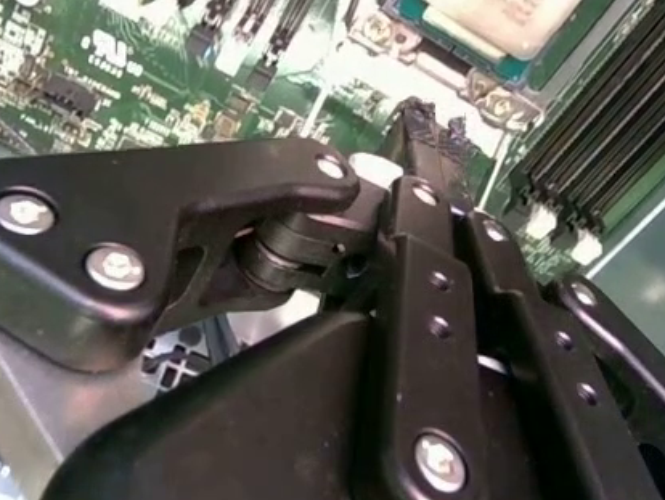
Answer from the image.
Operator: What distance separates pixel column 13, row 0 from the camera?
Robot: Pixel column 13, row 0 sits about 19.8 cm away.
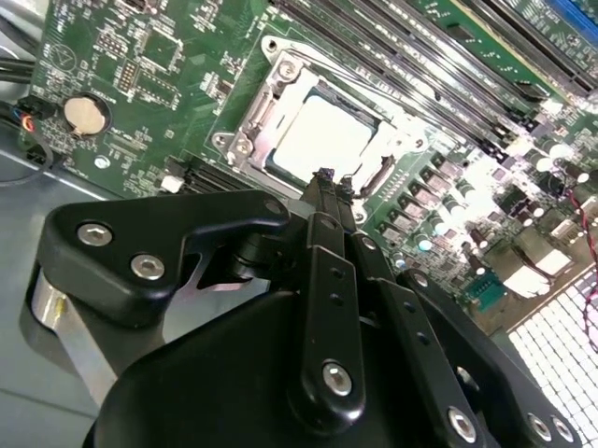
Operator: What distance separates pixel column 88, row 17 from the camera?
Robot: Pixel column 88, row 17 sits about 17.2 cm away.
